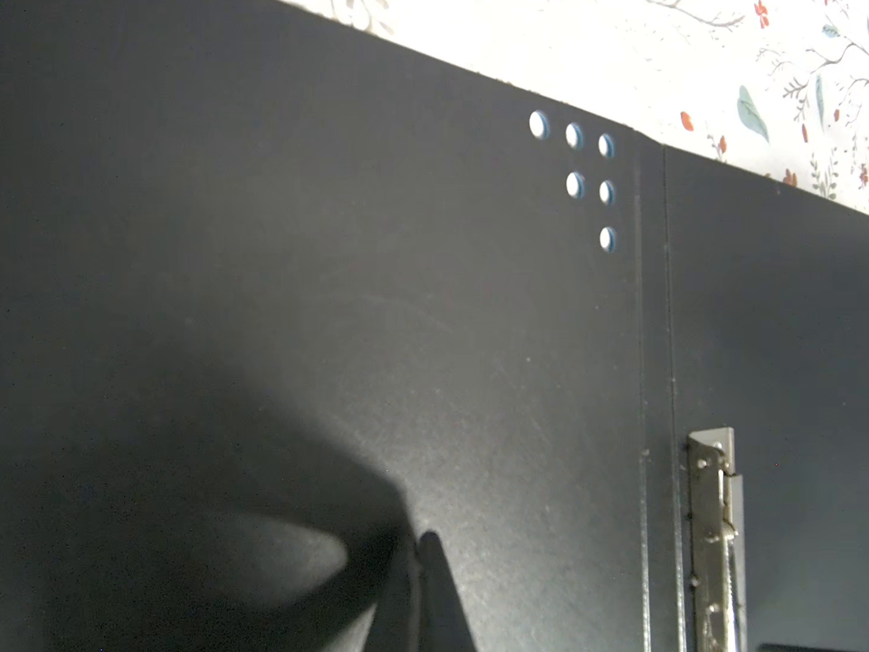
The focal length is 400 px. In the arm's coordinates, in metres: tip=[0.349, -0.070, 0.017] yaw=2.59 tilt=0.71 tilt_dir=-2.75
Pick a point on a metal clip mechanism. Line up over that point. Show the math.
Metal clip mechanism: at (717, 486)
Spot straight below the gripper: (404, 551)
Offset right in the picture ≈ 0.123 m
Offset up in the picture ≈ 0.000 m
Picture right, in the arm's axes = (cos(yaw), sin(yaw)) = (cos(2.59), sin(2.59)) = (-0.852, 0.524)
Picture up, in the arm's axes = (-sin(yaw), cos(yaw)) = (-0.524, -0.852)
Move = offset right × picture right + offset up × picture up = 0.123 × (-0.852, 0.524) + 0.000 × (-0.524, -0.852) = (-0.105, 0.064) m
Target = tip + move = (0.349, -0.070) + (-0.105, 0.064) = (0.244, -0.006) m
Length of the move = √((-0.105)² + 0.064²) = 0.123 m
Lined up already (within 0.02 m)? 0.123 ≥ 0.02, so no
